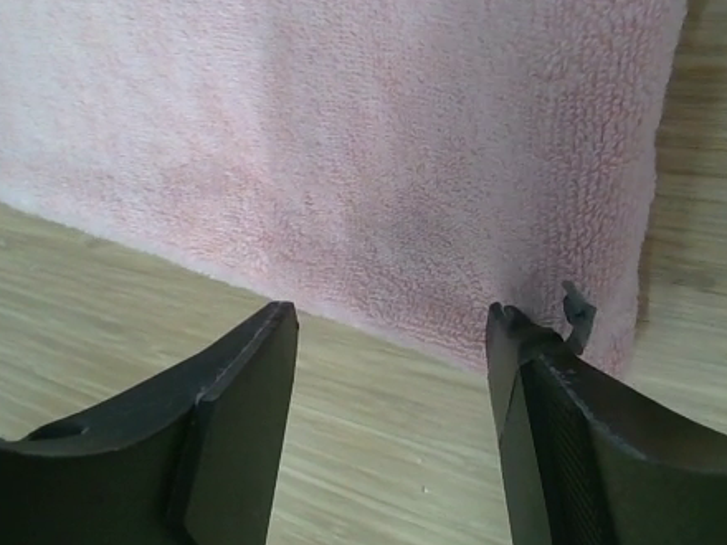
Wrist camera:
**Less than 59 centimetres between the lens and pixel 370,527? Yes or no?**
yes

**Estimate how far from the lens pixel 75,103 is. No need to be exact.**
23 centimetres

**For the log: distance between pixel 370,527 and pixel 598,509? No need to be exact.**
20 centimetres

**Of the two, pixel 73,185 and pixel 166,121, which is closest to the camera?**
pixel 166,121

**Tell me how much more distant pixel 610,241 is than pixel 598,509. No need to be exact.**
8 centimetres

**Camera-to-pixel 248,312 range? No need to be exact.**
24 centimetres

